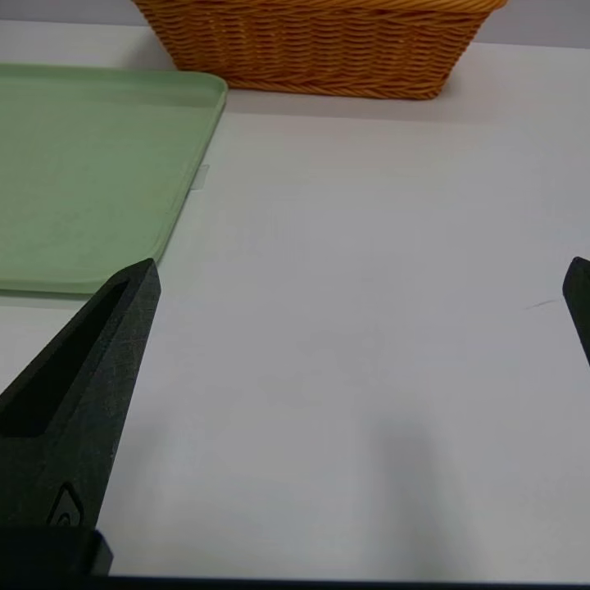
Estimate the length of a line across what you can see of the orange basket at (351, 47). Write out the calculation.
True size ≈ 23.6 cm
Edges: (166, 49), (465, 49)
Size in pixels = 465 - 166 = 299 px
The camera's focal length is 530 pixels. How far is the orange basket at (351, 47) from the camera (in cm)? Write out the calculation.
Depth = focal length × true size / size in pixels = 530 × 23.6 / 299 = 41.8 cm
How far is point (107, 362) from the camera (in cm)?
8.8
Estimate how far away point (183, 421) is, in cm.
21.4
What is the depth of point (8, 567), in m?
0.053
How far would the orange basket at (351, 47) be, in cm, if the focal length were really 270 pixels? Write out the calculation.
Depth = focal length × true size / size in pixels = 270 × 23.6 / 299 = 21.3 cm
